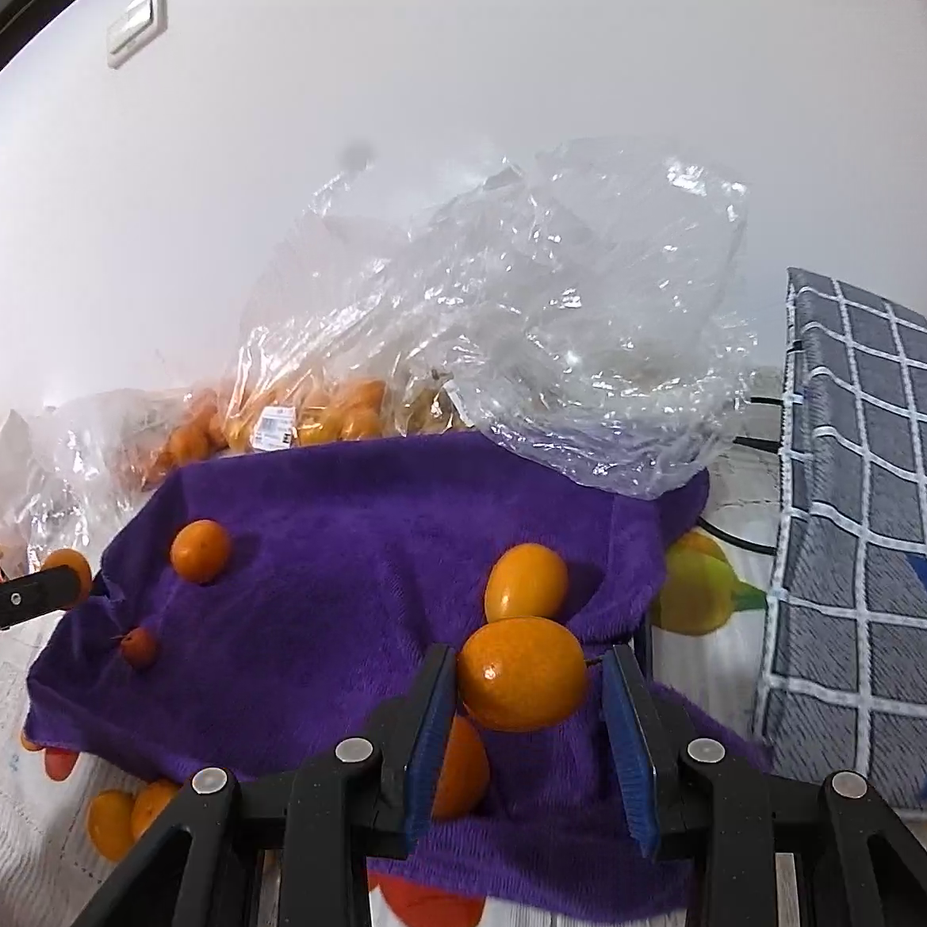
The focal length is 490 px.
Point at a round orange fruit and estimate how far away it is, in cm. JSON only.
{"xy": [522, 668], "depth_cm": 11.2}
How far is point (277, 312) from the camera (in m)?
0.35
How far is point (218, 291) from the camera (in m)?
0.38
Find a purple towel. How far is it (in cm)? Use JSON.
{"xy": [368, 549], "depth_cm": 25.1}
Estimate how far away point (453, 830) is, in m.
0.11
